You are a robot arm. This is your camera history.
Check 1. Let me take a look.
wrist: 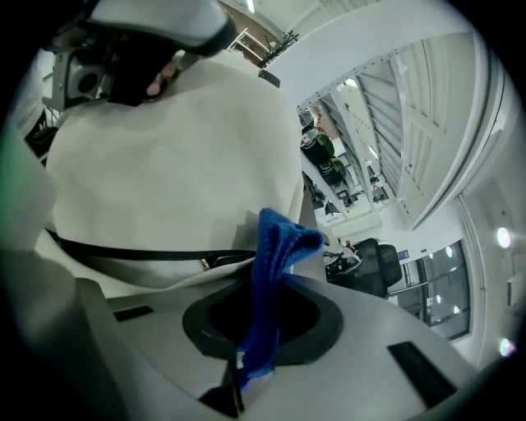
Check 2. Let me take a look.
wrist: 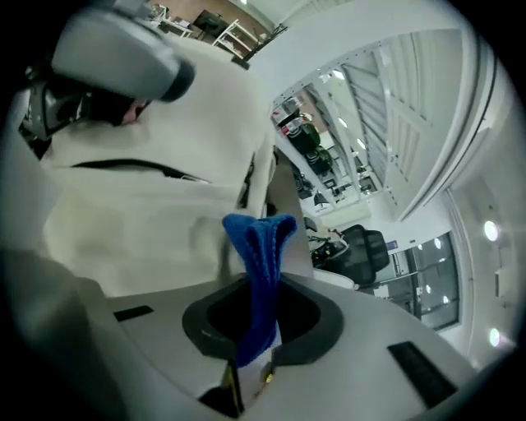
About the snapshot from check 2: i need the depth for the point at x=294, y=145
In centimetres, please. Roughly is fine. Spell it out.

One hundred seven centimetres

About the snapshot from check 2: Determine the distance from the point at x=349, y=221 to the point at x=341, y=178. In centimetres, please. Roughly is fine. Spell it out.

Three hundred eighty-four centimetres

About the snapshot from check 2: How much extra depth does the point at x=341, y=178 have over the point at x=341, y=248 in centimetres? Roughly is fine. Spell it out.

Fifty-eight centimetres

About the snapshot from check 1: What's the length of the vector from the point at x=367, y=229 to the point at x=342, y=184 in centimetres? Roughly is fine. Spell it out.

Four hundred nineteen centimetres

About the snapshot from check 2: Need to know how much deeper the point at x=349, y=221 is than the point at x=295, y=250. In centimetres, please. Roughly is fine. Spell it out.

Four hundred one centimetres

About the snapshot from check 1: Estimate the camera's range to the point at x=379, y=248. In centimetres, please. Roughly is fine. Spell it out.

Eighty centimetres

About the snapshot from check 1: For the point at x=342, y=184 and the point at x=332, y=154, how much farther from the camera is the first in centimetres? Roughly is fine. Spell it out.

Twenty-nine centimetres

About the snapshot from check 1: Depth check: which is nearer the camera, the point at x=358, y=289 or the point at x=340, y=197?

The point at x=358, y=289

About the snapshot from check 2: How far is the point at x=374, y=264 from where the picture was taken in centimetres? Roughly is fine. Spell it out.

Seventy-seven centimetres

